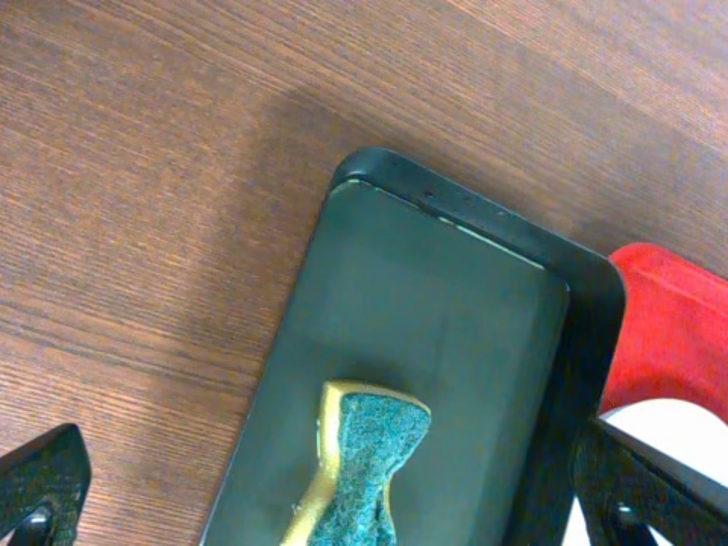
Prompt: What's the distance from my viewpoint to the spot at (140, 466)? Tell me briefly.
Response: 9 inches from the camera.

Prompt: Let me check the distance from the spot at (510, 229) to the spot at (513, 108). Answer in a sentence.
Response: I'd say 4 inches.

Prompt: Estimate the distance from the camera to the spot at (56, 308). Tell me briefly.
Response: 9 inches, roughly.

